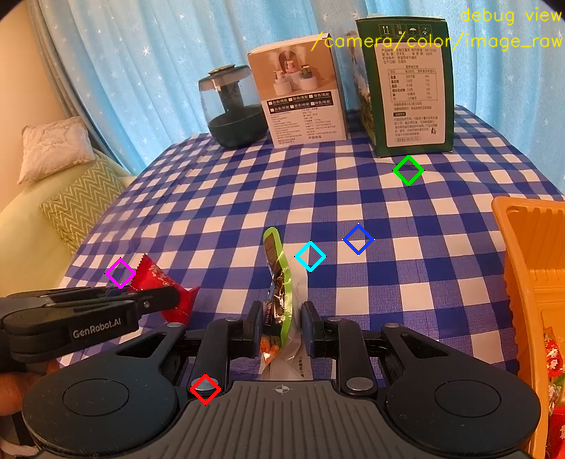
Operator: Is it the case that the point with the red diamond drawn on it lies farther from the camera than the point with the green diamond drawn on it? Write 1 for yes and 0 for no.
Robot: 0
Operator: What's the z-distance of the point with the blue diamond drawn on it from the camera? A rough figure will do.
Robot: 10 in.
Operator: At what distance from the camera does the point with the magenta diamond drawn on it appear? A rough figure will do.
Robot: 13 in.
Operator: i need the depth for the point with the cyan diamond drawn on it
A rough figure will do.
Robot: 10 in.
